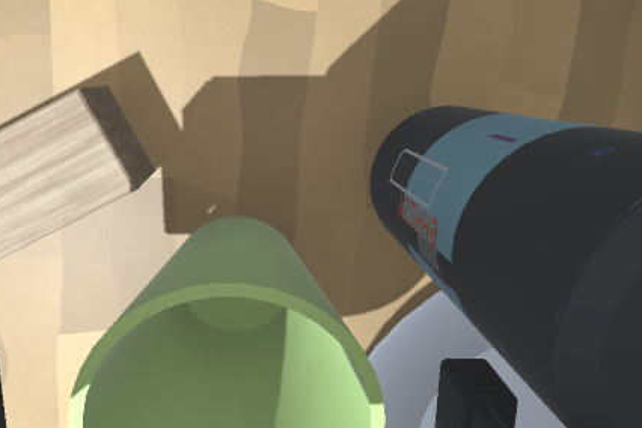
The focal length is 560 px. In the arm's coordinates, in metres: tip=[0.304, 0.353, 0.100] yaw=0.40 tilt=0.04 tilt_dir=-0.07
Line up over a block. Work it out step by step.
Block: pixel (21, 183)
Where the gripper would land: (232, 263)
Gap right in the image ≈ -0.061 m
Gap up in the image ≈ 0.036 m
Image right, in the arm's axes = (cos(yaw), sin(yaw)) = (cos(0.40), sin(0.40)) = (0.921, 0.389)
Image up, in the arm's axes = (-sin(yaw), cos(yaw)) = (-0.389, 0.921)
Move = gap right × image right + gap up × image up = -0.061 × (0.921, 0.389) + 0.036 × (-0.389, 0.921) = (-0.070, 0.009) m
New position = tip + move = (0.304, 0.353) + (-0.070, 0.009) = (0.234, 0.362) m
Distance to move = √((-0.070)² + 0.009²) = 0.071 m
Lined up before the move (within 0.02 m)? 0.071 ≥ 0.02, so no
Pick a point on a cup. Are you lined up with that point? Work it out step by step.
Cup: pixel (228, 389)
Where the gripper would land: (232, 263)
Gap right in the image ≈ -0.001 m
Gap up in the image ≈ -0.031 m
Image right, in the arm's axes = (cos(yaw), sin(yaw)) = (cos(0.40), sin(0.40)) = (0.921, 0.389)
Image up, in the arm's axes = (-sin(yaw), cos(yaw)) = (-0.389, 0.921)
Move = gap right × image right + gap up × image up = -0.001 × (0.921, 0.389) + (-0.031) × (-0.389, 0.921) = (0.011, -0.029) m
New position = tip + move = (0.304, 0.353) + (0.011, -0.029) = (0.315, 0.324) m
Distance to move = √(0.011² + (-0.029)²) = 0.031 m
Lined up (within 0.02 m)? 0.031 ≥ 0.02, so no
